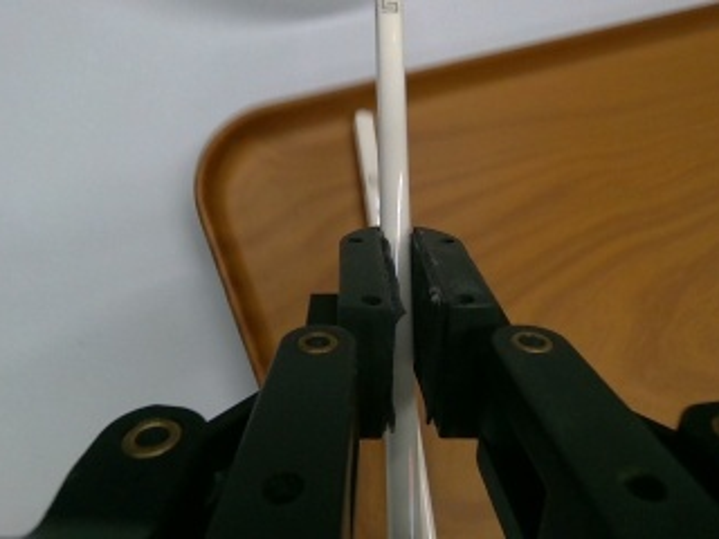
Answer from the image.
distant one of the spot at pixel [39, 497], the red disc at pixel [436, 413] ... Not visible.
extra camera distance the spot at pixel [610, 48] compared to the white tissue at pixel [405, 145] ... Not in frame.
the spot at pixel [520, 178] z-depth ... 19.2 cm.
